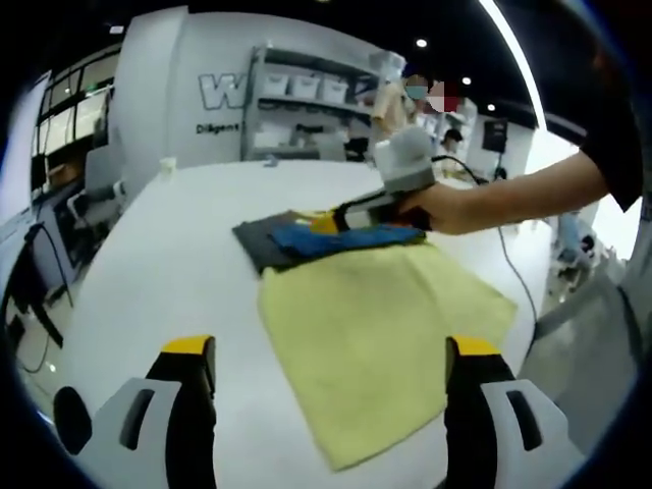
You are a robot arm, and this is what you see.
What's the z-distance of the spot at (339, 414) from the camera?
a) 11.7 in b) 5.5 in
b) 5.5 in
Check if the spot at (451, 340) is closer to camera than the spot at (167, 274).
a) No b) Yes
b) Yes
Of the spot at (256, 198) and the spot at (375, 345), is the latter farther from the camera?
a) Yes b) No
b) No
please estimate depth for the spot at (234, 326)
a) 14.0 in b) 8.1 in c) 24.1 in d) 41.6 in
b) 8.1 in
